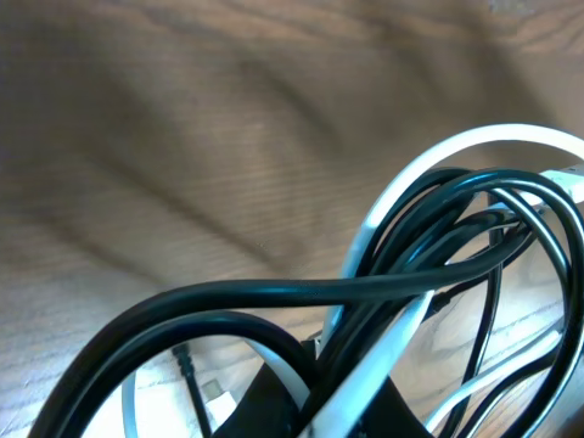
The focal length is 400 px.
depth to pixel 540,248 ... 36.3 cm.
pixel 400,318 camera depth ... 8.1 cm.
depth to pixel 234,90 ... 22.7 cm.
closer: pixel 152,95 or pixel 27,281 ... Pixel 27,281.
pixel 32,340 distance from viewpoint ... 17.4 cm.
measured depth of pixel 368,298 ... 7.6 cm.
